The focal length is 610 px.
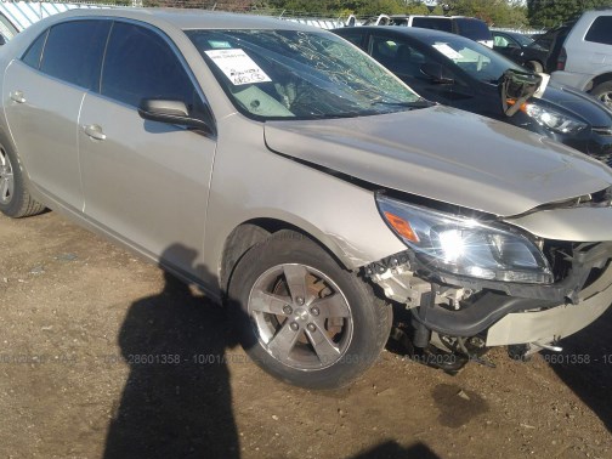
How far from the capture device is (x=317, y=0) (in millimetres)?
45107

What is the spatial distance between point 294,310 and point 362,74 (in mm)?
1810

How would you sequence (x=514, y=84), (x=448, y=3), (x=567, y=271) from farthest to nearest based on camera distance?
(x=448, y=3)
(x=514, y=84)
(x=567, y=271)

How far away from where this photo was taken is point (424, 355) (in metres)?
2.91

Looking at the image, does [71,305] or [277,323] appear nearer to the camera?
[277,323]

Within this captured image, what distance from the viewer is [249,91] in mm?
3177

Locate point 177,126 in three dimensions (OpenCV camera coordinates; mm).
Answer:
(-675, -541, 3189)

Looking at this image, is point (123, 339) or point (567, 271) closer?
point (567, 271)

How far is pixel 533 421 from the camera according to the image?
9.41 ft

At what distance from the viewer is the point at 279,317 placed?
302cm

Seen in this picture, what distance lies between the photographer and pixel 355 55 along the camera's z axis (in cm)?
418

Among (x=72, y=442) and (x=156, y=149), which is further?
(x=156, y=149)

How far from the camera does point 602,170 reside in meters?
3.11

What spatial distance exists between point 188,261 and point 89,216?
3.33 feet

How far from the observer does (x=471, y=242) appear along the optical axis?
2422 mm

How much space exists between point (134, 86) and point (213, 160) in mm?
884

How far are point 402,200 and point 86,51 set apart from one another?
251 centimetres

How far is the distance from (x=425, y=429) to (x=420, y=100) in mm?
2133

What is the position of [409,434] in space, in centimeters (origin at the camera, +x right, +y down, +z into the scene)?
(46, 90, 273)

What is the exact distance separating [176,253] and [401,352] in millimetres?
1334

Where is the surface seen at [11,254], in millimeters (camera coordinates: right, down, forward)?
(-2088, 176, 4311)

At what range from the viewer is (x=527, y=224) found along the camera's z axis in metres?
2.43

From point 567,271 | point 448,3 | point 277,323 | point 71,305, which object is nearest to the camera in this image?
point 567,271
